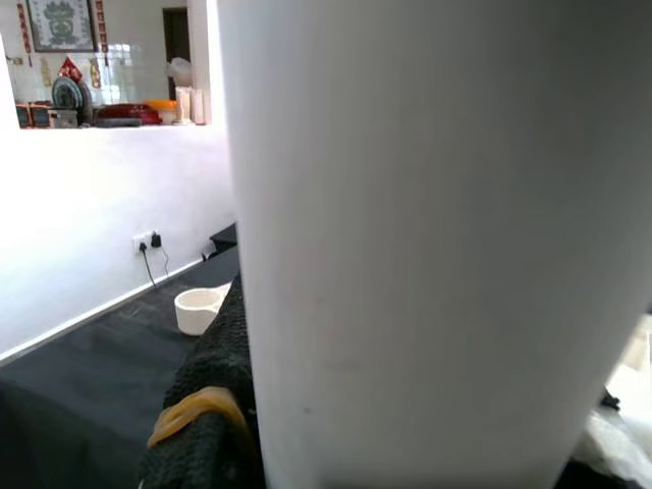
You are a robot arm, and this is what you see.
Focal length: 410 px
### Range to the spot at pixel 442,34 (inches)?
Around 1.5 inches.

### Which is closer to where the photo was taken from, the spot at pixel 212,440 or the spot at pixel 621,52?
The spot at pixel 621,52.

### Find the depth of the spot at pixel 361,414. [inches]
Around 2.2 inches.

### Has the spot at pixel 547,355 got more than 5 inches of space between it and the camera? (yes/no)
No.

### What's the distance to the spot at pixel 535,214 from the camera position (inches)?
Around 1.7 inches.

